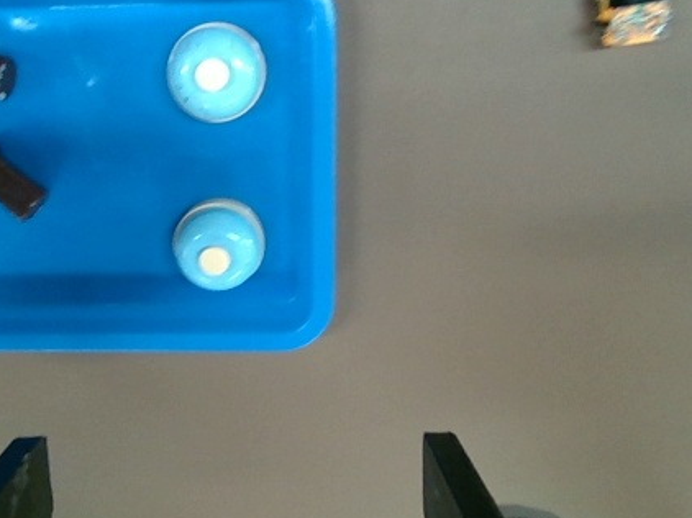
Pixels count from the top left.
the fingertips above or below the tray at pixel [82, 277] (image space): below
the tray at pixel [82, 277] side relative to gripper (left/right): left
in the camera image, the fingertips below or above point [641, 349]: below
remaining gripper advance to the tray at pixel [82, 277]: 12.3 in
